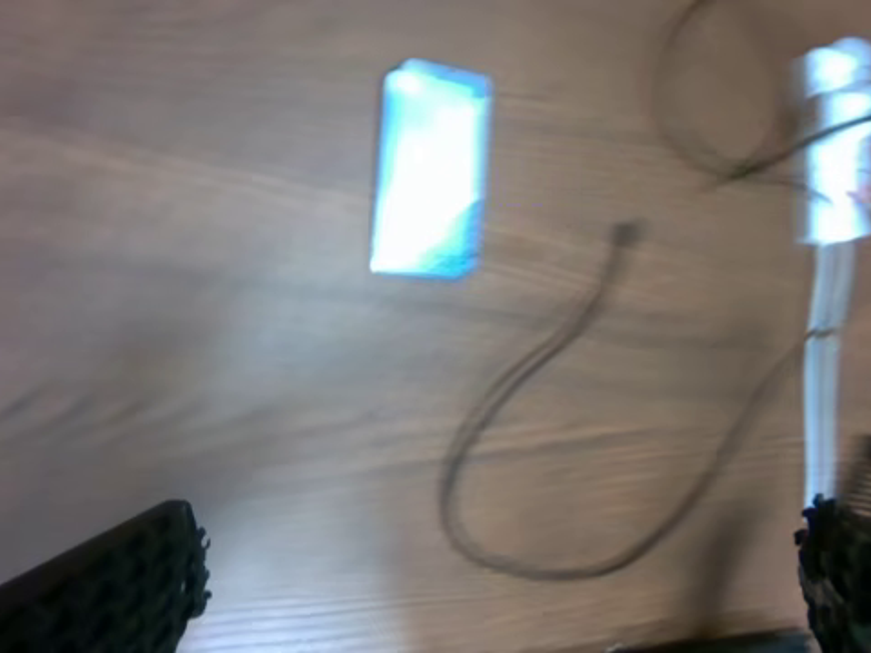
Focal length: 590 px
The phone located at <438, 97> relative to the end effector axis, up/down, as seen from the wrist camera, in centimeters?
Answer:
3.1 cm up in the wrist view.
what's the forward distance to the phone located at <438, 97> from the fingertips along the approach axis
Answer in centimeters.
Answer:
42.4 cm.
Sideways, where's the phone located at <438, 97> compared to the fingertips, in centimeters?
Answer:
Best guess: 3.8 cm left.
